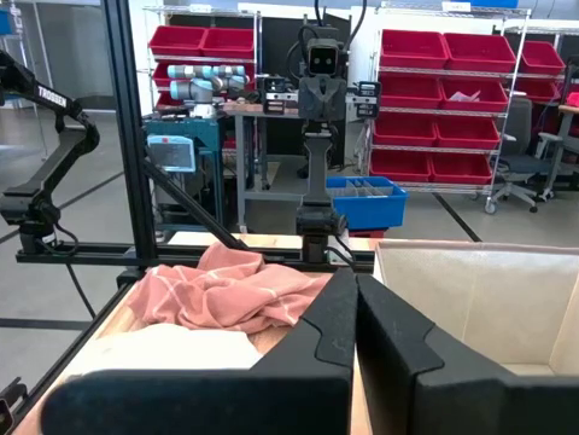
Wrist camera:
point (391,353) vs point (430,186) farther - Point (430,186)
measured depth of point (510,76) - 3.07m
point (391,353) ↔ point (430,186) distance - 3.50m
point (203,150) camera range - 2.75m
point (514,177) distance from viewpoint - 3.37m
